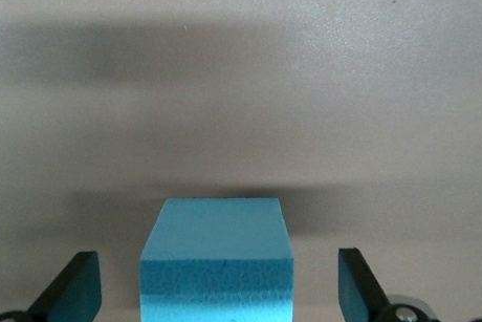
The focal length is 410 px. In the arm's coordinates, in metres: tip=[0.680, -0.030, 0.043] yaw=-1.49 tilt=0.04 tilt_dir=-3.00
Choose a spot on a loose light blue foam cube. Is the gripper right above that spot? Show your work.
Loose light blue foam cube: pixel (214, 278)
Going straight down, the gripper lands at: (219, 254)
Gap right in the image ~ -0.001 m
Gap up in the image ~ -0.004 m
Image right, in the arm's axes = (cos(yaw), sin(yaw)) = (cos(-1.49), sin(-1.49)) = (0.081, -0.997)
Image up, in the arm's axes = (-sin(yaw), cos(yaw)) = (0.997, 0.081)
Move = gap right * image right + gap up * image up = -0.001 * (0.081, -0.997) + (-0.004) * (0.997, 0.081) = (-0.004, 0.001) m
New position = tip + move = (0.680, -0.030) + (-0.004, 0.001) = (0.676, -0.029) m
Distance to move = sqrt((-0.004)**2 + 0.001**2) = 0.004 m
Lined up (within 0.02 m)? 0.004 < 0.02, so yes
